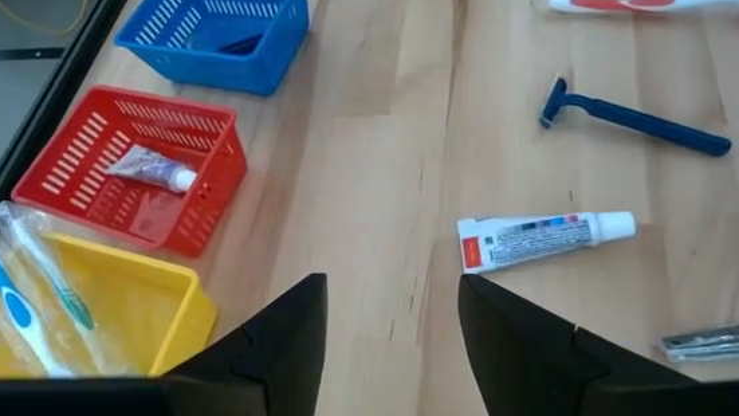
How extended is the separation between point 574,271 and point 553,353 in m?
0.23

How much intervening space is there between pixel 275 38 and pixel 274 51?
12 mm

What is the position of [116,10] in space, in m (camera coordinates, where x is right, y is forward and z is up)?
(-0.296, 0.500, 0.230)

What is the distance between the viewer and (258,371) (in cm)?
6.0

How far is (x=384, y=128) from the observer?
0.35m

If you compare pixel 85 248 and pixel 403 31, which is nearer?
pixel 85 248

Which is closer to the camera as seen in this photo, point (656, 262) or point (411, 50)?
point (656, 262)

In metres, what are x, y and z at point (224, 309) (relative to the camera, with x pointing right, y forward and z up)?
(-0.103, 0.301, -0.072)

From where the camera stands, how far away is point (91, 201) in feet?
1.19

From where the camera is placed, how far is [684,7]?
1.135 ft

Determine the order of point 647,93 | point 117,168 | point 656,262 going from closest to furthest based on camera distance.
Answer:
point 656,262 → point 647,93 → point 117,168

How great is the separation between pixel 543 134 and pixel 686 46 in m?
0.13

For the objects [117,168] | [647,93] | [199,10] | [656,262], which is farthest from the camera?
[199,10]

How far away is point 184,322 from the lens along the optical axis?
0.25 metres

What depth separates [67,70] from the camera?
0.45m

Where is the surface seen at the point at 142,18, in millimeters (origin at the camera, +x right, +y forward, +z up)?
(-210, 399, 176)

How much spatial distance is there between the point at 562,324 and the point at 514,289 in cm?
20.5

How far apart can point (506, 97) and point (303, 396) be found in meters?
0.31

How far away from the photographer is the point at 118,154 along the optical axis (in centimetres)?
37.9

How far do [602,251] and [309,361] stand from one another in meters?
0.24

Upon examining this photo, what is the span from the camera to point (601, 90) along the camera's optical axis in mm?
327

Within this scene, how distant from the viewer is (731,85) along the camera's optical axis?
30.9 cm

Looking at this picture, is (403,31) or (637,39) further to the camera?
(403,31)
